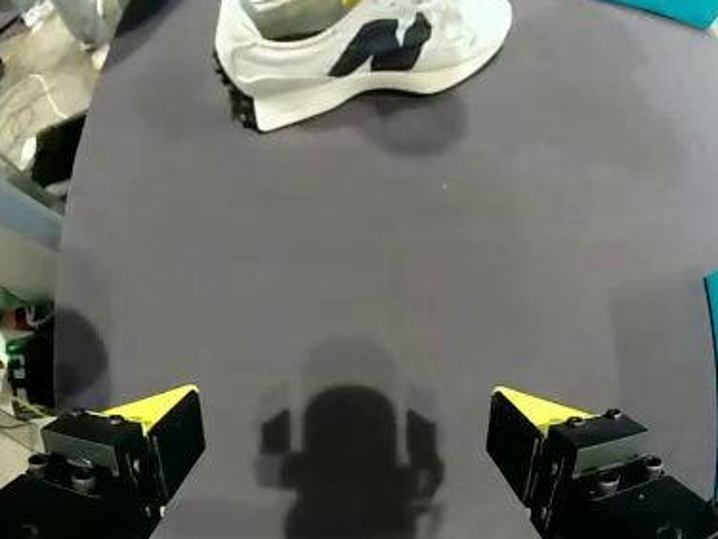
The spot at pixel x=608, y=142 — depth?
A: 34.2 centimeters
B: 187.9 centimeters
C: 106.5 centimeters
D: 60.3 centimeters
A: 34.2 centimeters

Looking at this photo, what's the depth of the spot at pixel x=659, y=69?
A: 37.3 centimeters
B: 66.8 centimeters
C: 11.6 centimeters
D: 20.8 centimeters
A: 37.3 centimeters

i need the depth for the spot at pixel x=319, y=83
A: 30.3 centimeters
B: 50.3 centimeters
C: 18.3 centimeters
A: 30.3 centimeters

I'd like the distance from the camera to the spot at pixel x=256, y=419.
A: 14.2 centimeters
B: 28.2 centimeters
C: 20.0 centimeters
B: 28.2 centimeters

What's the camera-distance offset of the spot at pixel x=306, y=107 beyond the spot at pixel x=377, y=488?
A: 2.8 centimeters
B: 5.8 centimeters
B: 5.8 centimeters

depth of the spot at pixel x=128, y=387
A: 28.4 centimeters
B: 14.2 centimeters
A: 28.4 centimeters

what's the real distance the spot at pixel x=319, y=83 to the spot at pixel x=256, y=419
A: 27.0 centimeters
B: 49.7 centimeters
A: 27.0 centimeters

